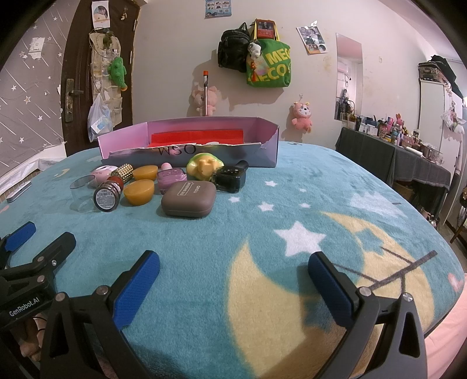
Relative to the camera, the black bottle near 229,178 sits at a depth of 19.6 centimeters.
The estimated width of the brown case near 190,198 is 4.8 centimeters.
